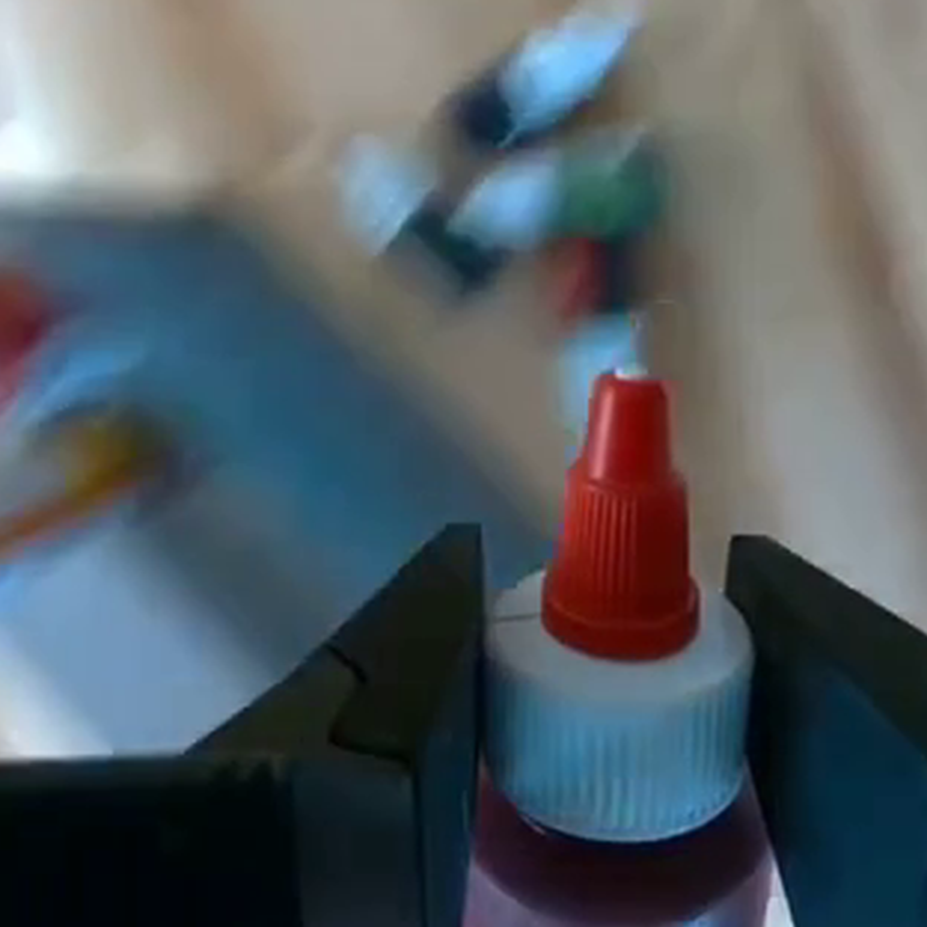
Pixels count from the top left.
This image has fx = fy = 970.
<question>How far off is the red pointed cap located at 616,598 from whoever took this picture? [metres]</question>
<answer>0.084 metres</answer>
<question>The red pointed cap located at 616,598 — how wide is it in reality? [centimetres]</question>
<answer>1.1 centimetres</answer>
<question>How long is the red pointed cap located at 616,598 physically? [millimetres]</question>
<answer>24 millimetres</answer>
